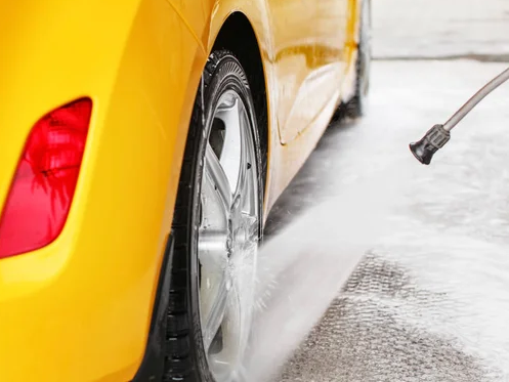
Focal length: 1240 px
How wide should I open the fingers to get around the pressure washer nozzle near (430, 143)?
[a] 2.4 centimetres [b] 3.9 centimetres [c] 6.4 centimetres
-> b
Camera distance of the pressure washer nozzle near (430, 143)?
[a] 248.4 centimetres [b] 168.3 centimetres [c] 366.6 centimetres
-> a
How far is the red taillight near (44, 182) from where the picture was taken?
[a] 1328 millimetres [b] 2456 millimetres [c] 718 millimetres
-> a
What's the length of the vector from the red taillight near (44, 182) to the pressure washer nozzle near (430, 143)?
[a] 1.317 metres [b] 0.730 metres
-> a
